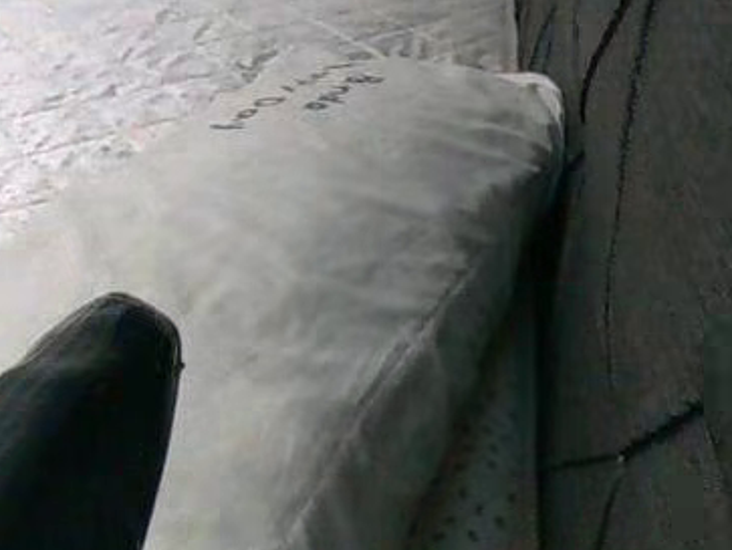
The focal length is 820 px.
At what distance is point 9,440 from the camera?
68 mm

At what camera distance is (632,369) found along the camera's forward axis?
31.7 centimetres

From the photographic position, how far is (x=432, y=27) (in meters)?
1.145

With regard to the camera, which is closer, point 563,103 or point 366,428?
point 366,428

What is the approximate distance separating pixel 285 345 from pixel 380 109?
24.3cm

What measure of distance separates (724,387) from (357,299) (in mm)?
326

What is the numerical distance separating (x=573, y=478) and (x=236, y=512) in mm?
182

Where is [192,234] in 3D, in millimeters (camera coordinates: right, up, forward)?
(-93, 21, 443)

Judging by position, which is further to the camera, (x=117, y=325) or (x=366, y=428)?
(x=366, y=428)

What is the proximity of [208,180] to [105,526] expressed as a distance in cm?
42.1

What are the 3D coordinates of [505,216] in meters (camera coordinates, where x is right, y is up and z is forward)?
(0.094, 0.039, 0.552)

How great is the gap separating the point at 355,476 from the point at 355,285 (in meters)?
0.113

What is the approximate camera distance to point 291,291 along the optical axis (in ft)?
1.352

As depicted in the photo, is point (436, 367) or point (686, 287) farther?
point (436, 367)

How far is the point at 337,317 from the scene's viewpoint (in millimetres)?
407

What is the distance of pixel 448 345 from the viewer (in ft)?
1.454

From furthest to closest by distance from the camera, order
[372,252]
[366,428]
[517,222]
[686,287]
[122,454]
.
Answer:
[517,222] → [372,252] → [366,428] → [686,287] → [122,454]

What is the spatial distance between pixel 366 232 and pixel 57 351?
14.98 inches

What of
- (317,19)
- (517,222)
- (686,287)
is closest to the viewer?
(686,287)

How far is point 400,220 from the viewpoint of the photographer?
0.477m

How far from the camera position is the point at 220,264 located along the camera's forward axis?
1.384 feet

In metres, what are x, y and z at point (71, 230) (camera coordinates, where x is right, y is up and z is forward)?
(-0.165, 0.025, 0.466)

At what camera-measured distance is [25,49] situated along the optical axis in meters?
1.054
